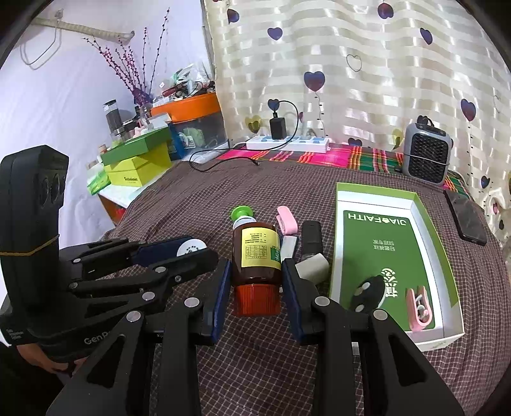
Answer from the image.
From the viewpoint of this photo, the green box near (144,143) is 18.1 inches away.
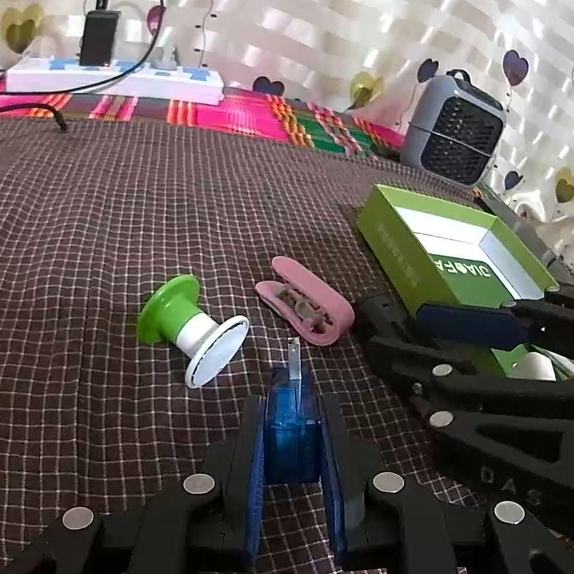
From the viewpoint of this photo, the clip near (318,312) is 7.3 inches away.
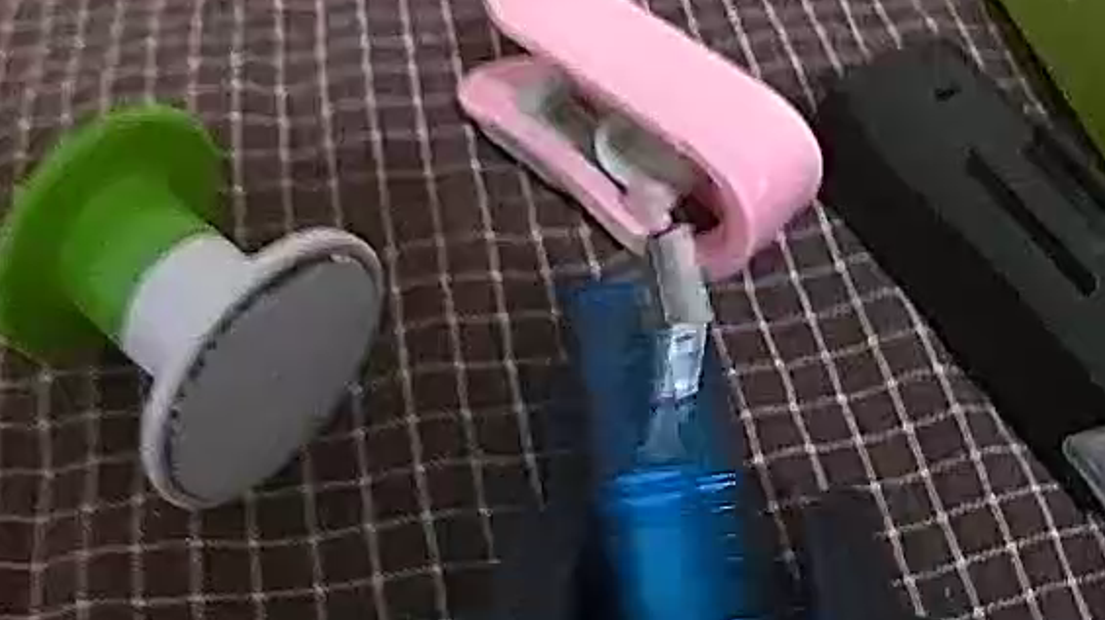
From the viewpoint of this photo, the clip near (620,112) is 6.2 inches away.
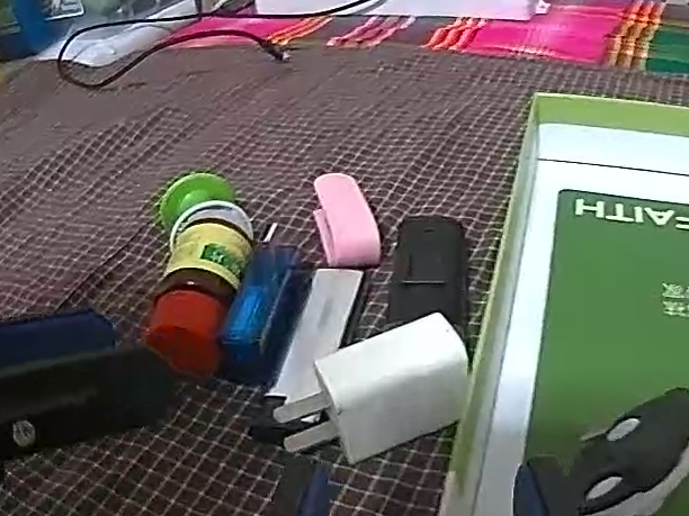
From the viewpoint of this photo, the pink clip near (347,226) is 10.2 inches away.
